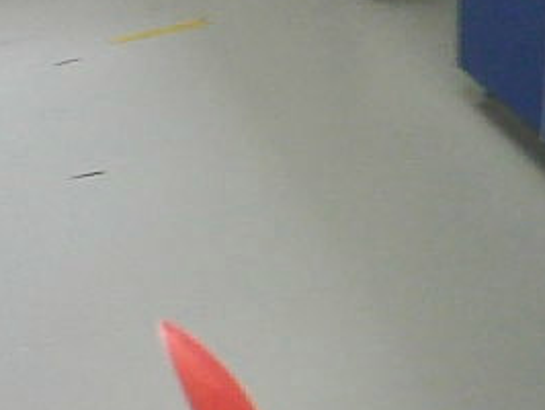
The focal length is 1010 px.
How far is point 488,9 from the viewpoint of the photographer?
208.4 cm

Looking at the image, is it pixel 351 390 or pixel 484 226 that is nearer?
pixel 351 390

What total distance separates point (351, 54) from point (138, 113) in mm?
567

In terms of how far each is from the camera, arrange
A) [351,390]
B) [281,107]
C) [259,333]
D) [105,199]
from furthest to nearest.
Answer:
[281,107] > [105,199] > [259,333] > [351,390]

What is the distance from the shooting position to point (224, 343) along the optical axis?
5.508ft

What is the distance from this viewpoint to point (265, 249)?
190.0cm

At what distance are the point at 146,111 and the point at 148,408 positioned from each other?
1.013m

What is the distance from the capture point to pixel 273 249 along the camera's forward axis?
189.6 cm

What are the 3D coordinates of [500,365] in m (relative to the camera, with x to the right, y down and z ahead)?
(0.357, 0.251, 1.568)

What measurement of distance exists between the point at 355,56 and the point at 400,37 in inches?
5.92

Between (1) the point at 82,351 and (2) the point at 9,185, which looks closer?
(1) the point at 82,351

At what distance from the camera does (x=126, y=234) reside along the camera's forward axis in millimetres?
1985

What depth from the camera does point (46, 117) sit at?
2.431m

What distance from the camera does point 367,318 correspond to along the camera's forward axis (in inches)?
66.90

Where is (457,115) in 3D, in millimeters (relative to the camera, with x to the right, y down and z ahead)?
(411, -197, 2254)

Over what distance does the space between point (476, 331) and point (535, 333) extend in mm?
94

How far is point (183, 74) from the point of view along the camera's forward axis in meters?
2.560

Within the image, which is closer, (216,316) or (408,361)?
(408,361)

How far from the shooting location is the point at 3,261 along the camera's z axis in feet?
6.386

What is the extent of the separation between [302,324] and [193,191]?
50.6 centimetres

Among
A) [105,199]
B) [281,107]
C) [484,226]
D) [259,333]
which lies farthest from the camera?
[281,107]

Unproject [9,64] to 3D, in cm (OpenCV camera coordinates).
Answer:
(-69.8, -37.2, 270.5)

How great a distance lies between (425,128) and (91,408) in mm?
1021
